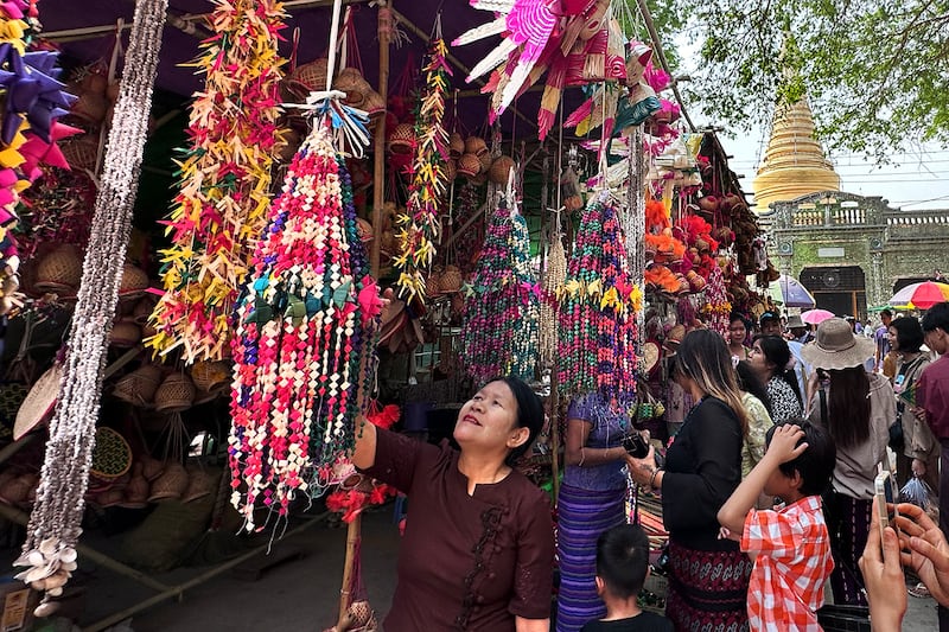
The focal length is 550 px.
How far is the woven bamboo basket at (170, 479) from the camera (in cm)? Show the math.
Endpoints: (182, 465), (149, 501)
Physical size ≈ 24.0 cm
Size in pixels = √((182 − 149)² + (501 − 465)²) = 49 px
Depth = focal length × physical size / size in pixels = 550 × 24.0 / 49 = 269.4 cm
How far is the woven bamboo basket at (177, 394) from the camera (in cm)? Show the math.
Endpoints: (154, 395), (195, 395)
Physical size ≈ 17.2 cm
Size in pixels = 195 − 154 = 41 px
Depth = focal length × physical size / size in pixels = 550 × 17.2 / 41 = 230.7 cm
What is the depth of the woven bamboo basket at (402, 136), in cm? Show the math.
Endpoints: (401, 123), (401, 153)
Physical size ≈ 13.0 cm
Size in pixels = 153 − 123 = 30 px
Depth = focal length × physical size / size in pixels = 550 × 13.0 / 30 = 238.3 cm
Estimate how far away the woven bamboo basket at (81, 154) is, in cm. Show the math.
Endpoints: (61, 147), (97, 147)
Physical size ≈ 14.0 cm
Size in pixels = 97 − 61 = 36 px
Depth = focal length × physical size / size in pixels = 550 × 14.0 / 36 = 213.9 cm
